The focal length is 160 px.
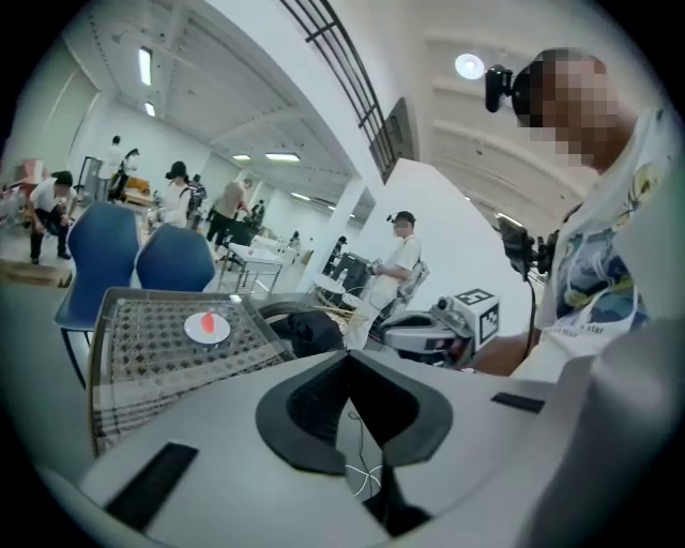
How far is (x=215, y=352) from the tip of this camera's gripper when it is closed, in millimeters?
510

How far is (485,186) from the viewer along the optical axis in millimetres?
4365

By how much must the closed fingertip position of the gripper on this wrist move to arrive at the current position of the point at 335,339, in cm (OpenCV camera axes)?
(-5.6, 29.9, 68.1)

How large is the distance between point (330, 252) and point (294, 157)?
75.64 inches

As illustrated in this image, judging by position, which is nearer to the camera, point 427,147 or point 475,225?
point 475,225

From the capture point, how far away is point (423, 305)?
2887 mm

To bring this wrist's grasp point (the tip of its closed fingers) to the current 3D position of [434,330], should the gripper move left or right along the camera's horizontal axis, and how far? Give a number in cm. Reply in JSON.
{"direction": "right", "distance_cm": 12.2}

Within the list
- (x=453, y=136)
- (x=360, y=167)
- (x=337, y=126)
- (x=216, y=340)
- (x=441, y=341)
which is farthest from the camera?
(x=453, y=136)

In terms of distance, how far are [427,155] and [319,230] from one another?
181.09 inches

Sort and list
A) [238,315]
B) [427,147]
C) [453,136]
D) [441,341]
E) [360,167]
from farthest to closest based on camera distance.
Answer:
[427,147], [453,136], [360,167], [238,315], [441,341]

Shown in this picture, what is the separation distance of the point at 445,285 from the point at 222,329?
129.09 inches

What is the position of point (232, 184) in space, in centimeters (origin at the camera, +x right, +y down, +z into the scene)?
(-207.6, -160.8, 242.8)

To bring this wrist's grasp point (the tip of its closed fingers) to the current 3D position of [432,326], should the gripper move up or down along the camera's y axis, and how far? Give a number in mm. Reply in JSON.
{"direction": "down", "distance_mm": 32}

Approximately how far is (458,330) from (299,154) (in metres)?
3.97

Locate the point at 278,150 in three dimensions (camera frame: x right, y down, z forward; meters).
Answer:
(-1.514, -2.775, 3.041)

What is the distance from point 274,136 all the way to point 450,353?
12.842 ft

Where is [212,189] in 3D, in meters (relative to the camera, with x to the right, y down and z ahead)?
(-4.519, -2.780, 4.251)

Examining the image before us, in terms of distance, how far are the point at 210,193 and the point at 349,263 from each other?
551.2 cm

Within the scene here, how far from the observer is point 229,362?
1.219 feet

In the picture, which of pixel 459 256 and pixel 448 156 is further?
pixel 448 156

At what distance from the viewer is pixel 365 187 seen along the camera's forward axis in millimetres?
2849

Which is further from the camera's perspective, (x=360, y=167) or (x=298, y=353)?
(x=360, y=167)

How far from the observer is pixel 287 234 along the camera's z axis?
19.739 feet

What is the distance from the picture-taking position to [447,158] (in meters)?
4.33

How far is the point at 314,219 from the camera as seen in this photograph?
5.81 metres

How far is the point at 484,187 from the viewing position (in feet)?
14.58

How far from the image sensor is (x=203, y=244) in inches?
28.50
